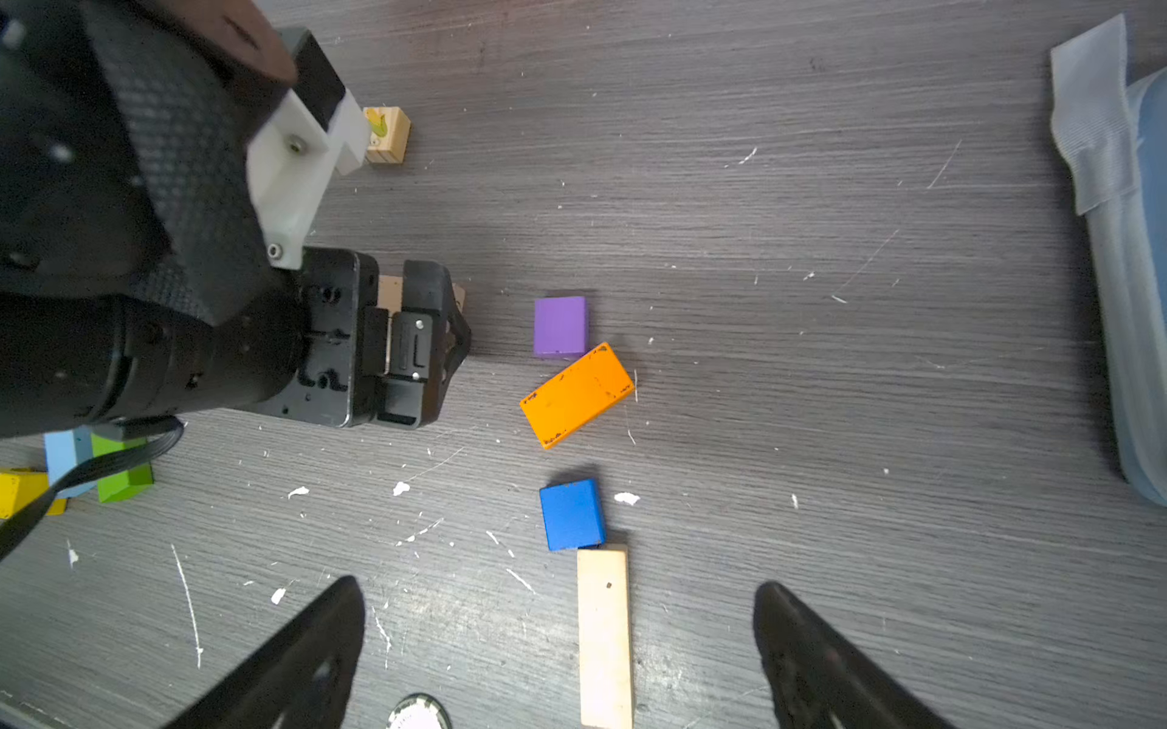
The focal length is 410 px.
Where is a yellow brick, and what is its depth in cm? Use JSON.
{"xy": [391, 125], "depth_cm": 27.5}
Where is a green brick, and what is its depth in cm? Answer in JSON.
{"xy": [111, 492], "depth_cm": 28.7}
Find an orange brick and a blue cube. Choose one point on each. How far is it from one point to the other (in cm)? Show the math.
Orange brick: at (593, 383), depth ≈ 21.9 cm
Blue cube: at (573, 517), depth ≈ 21.0 cm
Offset across the image ≈ 6.5 cm
Depth offset = 21.9 - 21.0 = 0.9 cm
Straight-line distance = √(offset across the image² + depth offset²) = √(6.5² + 0.9²) = 6.6 cm
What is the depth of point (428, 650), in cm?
23.3
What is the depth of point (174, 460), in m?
0.296
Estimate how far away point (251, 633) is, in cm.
26.1
